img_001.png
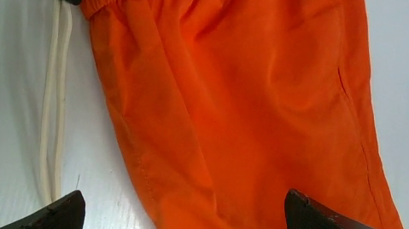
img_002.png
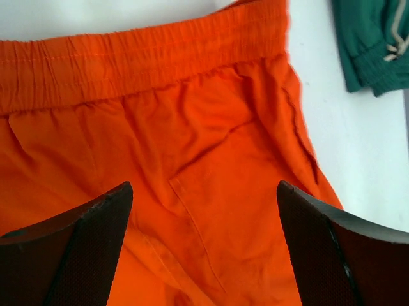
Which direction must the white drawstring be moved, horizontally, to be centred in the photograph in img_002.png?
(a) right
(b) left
b
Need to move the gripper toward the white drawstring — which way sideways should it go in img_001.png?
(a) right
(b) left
b
